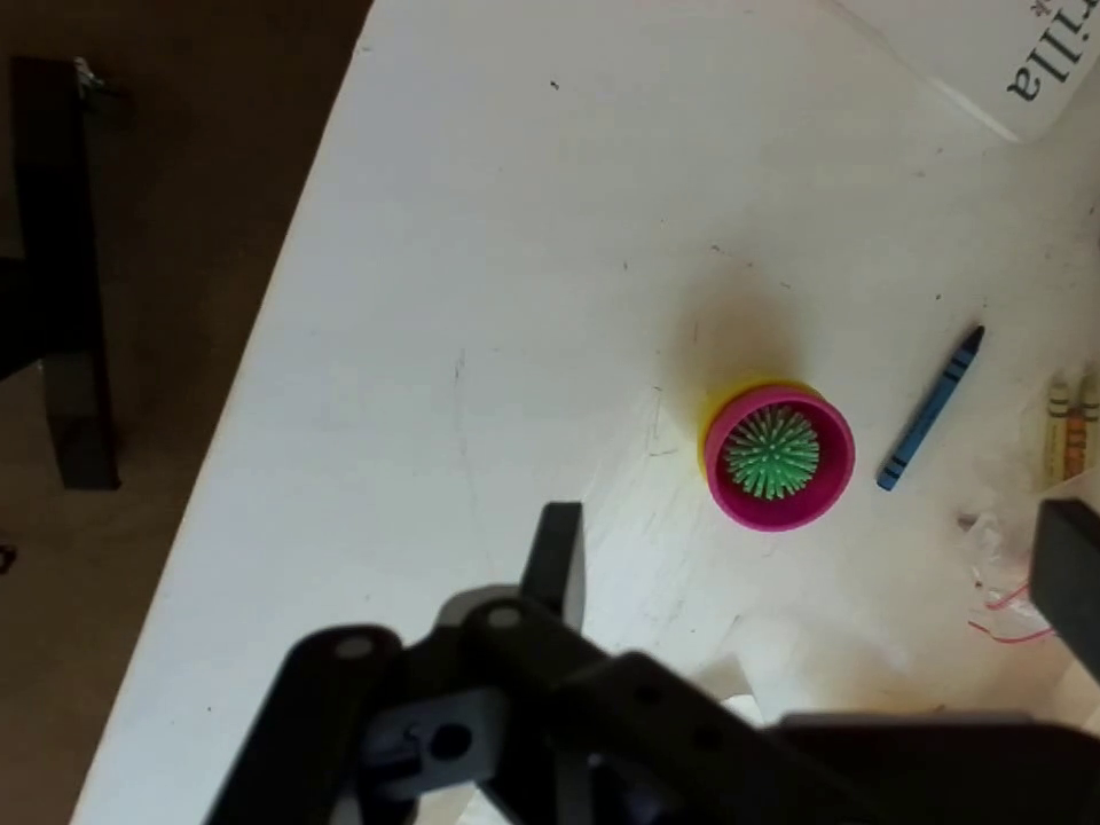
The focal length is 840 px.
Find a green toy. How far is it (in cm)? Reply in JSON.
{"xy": [772, 453], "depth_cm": 33.4}
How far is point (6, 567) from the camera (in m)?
1.35
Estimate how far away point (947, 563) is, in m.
0.43
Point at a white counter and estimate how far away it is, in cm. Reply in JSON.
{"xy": [468, 287], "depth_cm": 33.7}
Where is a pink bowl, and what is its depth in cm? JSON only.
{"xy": [834, 461], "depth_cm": 33.6}
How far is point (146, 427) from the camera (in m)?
1.35
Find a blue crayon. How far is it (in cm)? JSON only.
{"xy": [932, 408], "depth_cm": 38.5}
